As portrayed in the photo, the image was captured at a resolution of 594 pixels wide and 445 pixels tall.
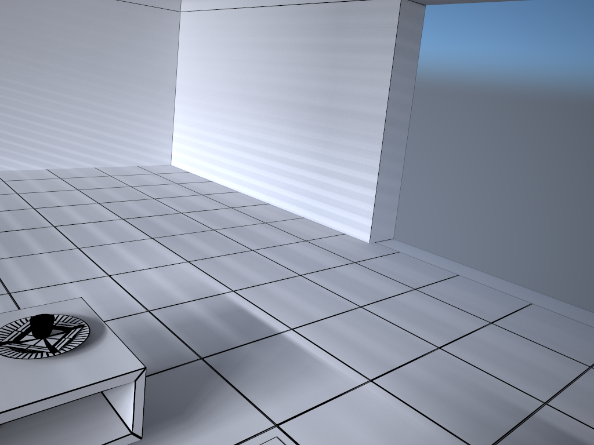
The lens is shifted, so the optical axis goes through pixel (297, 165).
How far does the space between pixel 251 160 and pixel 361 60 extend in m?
2.00

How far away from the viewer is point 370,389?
2.46 m

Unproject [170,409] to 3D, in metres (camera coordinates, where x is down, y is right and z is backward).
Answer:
(1.04, -0.54, -2.17)

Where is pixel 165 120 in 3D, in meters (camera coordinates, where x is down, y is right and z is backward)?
(-0.66, -1.91, -7.44)

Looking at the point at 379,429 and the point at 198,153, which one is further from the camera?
the point at 198,153

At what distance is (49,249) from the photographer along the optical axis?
3818mm

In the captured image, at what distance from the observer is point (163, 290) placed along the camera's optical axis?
3325 millimetres

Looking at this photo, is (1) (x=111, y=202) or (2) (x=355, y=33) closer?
(2) (x=355, y=33)

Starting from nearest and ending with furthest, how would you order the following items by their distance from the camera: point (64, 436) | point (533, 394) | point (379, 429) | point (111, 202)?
point (64, 436) → point (379, 429) → point (533, 394) → point (111, 202)

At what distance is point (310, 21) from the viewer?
208 inches

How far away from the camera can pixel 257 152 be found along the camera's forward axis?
19.8 ft

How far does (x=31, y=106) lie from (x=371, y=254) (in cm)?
452

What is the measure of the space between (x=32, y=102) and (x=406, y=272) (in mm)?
4897

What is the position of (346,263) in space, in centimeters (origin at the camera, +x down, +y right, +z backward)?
(80, 40, -418)

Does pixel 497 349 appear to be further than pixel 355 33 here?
No

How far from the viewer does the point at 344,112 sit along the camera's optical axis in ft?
16.3

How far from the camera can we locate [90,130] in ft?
22.2

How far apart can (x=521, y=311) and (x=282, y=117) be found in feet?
10.3

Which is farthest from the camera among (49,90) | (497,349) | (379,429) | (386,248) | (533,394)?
(49,90)

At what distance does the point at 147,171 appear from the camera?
697cm

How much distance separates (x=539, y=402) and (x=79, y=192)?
15.6 ft

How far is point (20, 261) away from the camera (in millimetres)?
3541

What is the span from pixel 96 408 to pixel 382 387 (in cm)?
131
